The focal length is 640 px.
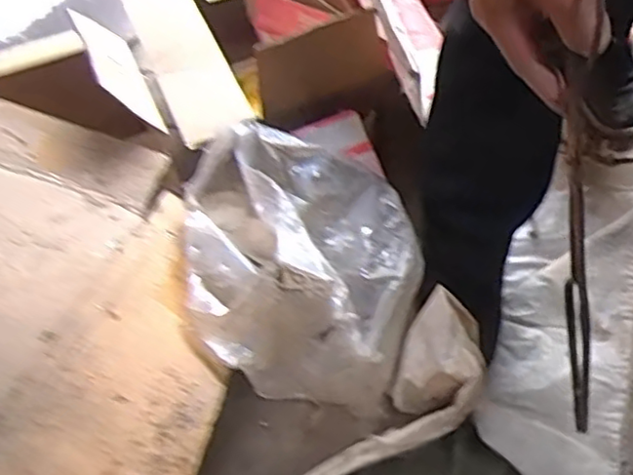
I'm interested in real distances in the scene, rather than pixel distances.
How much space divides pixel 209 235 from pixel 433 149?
271 mm

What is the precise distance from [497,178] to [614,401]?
287 millimetres

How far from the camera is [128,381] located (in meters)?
0.56

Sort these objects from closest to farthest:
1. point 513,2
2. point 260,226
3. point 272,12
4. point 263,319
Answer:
point 513,2 < point 263,319 < point 260,226 < point 272,12

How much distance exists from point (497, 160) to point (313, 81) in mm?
254

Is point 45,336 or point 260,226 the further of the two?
point 260,226

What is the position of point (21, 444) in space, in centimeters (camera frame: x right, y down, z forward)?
(-20.9, 14.7, 45.7)

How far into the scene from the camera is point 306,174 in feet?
2.47

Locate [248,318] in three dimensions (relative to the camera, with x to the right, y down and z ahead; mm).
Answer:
(-70, 83, 658)

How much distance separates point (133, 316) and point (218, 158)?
0.23m

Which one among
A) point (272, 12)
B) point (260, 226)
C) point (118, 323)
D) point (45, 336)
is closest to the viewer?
point (45, 336)

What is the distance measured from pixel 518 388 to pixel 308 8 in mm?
603

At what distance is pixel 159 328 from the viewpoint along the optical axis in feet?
2.09

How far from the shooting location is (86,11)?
968mm

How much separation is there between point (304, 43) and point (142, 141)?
0.742 feet

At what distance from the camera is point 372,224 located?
0.75 metres

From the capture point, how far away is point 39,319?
1.804 feet

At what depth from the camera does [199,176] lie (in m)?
0.76

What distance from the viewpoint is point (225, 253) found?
714 millimetres

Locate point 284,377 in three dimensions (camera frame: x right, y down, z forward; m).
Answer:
(-0.034, 0.148, 0.676)

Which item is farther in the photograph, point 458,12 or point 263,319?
point 263,319

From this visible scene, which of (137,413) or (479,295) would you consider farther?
(479,295)

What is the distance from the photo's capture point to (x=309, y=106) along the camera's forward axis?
33.09 inches
